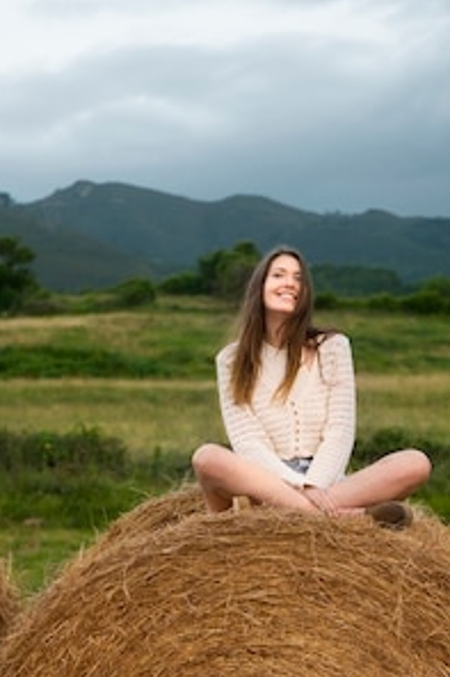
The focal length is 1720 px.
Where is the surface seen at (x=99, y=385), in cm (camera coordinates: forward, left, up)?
(3327, 242, -90)

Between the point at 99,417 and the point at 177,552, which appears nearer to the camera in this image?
the point at 177,552

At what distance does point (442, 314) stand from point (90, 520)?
3986cm

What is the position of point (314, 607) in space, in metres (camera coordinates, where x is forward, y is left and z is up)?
(4.75, -0.25, -0.74)

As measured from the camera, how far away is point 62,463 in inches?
722

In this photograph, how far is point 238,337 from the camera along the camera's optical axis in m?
6.41

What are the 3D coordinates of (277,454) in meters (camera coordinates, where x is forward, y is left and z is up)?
(6.33, -0.19, -0.42)

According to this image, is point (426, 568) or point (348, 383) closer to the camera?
point (426, 568)

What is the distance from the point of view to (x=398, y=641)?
4733 mm

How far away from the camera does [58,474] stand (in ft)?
57.2

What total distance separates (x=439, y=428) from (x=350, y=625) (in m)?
19.8

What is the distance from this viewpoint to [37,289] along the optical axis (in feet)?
194

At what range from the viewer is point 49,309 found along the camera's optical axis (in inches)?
2252

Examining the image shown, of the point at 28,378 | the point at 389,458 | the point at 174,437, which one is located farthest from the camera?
the point at 28,378

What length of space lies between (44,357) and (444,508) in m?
22.4

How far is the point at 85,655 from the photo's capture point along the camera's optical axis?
4.78 metres

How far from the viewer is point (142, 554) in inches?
189

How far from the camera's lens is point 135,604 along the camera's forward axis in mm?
4784

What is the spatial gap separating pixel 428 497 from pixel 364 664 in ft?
39.8

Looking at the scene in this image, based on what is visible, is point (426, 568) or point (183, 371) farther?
point (183, 371)

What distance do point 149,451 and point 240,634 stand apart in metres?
15.1

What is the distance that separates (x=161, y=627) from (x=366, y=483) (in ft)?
3.91

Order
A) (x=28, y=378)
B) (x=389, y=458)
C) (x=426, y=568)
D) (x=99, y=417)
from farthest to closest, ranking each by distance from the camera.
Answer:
(x=28, y=378)
(x=99, y=417)
(x=389, y=458)
(x=426, y=568)
